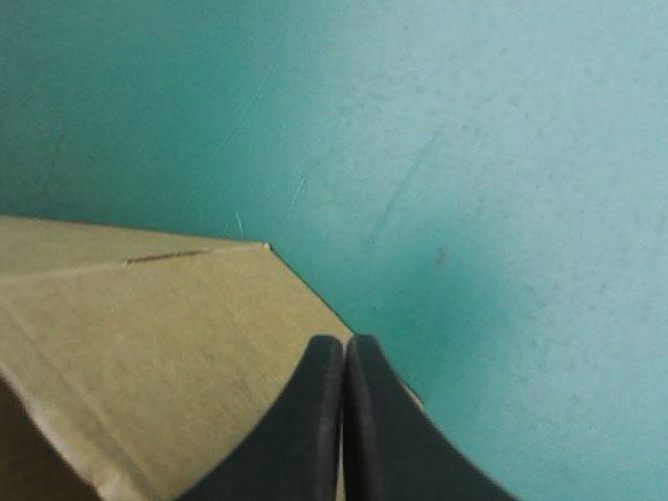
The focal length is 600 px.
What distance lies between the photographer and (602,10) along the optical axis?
0.251m

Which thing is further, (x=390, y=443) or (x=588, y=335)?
(x=588, y=335)

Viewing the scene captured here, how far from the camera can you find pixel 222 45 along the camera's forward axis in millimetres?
280

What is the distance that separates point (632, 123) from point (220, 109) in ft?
0.598

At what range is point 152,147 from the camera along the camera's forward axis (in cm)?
28.7

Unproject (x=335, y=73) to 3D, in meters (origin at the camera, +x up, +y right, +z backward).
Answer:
(0.082, 0.001, -0.272)

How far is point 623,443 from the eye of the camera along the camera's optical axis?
254mm

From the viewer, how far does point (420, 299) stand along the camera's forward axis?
26.7 centimetres

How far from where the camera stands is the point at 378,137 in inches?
10.58

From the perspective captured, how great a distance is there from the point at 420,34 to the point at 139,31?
0.445 feet

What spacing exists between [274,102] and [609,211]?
0.155 metres

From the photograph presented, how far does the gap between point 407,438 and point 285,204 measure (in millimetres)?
202

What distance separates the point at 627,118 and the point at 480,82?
6.3 cm

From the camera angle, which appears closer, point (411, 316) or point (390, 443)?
point (390, 443)

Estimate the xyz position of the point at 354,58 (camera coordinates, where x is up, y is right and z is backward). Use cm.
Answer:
(8.8, 0.9, -27.0)

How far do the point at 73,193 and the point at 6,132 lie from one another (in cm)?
4.8

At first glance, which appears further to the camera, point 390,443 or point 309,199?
point 309,199

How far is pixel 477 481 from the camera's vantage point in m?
0.073

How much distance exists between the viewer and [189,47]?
283mm

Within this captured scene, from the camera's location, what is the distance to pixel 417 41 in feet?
0.869

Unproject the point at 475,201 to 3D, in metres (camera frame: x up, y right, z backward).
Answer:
(0.022, 0.062, -0.262)
